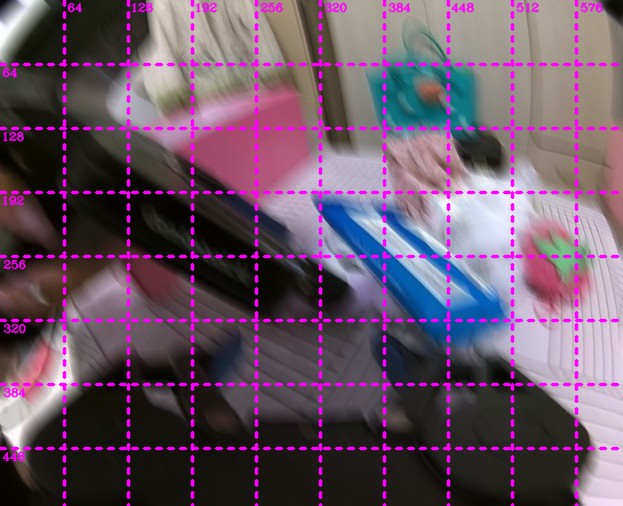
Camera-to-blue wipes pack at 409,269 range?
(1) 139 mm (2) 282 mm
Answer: (1)
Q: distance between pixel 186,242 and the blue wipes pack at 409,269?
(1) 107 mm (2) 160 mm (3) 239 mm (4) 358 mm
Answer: (1)
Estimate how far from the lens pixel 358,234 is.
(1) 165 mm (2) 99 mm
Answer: (1)
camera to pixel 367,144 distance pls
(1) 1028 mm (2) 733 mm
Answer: (1)
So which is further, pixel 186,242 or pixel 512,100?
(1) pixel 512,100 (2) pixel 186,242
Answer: (1)
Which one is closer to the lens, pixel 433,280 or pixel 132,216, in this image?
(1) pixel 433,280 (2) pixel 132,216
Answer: (2)
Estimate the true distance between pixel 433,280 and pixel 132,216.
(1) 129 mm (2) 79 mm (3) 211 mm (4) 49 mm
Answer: (1)
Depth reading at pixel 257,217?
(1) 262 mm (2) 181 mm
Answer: (2)
